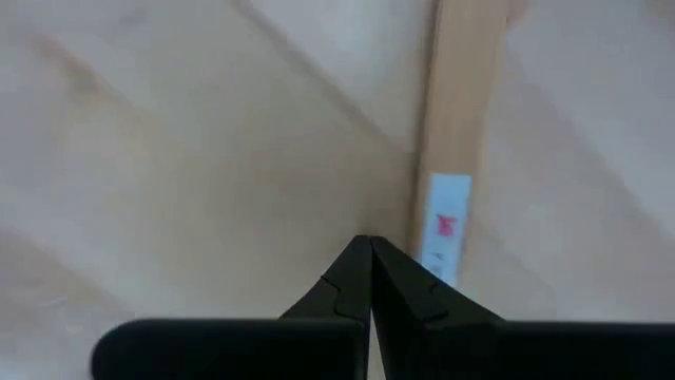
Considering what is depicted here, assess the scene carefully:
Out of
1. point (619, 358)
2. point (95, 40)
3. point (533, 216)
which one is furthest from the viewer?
point (533, 216)

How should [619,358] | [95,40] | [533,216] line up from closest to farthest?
[619,358] < [95,40] < [533,216]

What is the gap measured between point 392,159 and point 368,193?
13 millimetres

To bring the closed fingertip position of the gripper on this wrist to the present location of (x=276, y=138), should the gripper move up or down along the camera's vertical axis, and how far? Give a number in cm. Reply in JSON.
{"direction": "up", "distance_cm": 3.4}

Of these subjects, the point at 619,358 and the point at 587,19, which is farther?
the point at 587,19

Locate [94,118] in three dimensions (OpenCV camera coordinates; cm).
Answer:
(-6.9, -2.1, 9.6)

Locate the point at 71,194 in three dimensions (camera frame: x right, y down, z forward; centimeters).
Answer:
(-7.8, 0.1, 9.9)

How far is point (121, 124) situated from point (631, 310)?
18.0 centimetres

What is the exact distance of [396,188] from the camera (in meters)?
0.107

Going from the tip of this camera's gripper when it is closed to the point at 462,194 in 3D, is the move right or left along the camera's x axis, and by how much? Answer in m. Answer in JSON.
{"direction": "right", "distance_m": 0.028}

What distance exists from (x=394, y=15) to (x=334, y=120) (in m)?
0.034

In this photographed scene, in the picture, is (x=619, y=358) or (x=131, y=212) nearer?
(x=619, y=358)

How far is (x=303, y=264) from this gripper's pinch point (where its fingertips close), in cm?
2.2

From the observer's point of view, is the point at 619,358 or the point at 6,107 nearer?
the point at 619,358

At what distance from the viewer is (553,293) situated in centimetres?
11.9

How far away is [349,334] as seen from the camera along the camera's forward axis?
0.113ft

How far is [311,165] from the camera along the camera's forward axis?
4.07 inches

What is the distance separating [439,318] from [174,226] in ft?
0.268

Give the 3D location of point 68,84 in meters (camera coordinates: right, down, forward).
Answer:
(-0.075, -0.030, 0.094)

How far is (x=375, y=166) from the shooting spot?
105mm

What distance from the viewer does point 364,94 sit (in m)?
0.100

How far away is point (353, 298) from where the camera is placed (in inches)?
2.55

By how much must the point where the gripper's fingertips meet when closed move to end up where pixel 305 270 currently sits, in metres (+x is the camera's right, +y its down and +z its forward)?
(-0.021, 0.006, 0.000)

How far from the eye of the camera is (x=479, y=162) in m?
0.107

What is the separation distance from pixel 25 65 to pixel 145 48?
0.105 feet

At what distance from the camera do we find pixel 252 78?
0.097 metres

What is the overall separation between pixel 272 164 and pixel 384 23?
52 millimetres
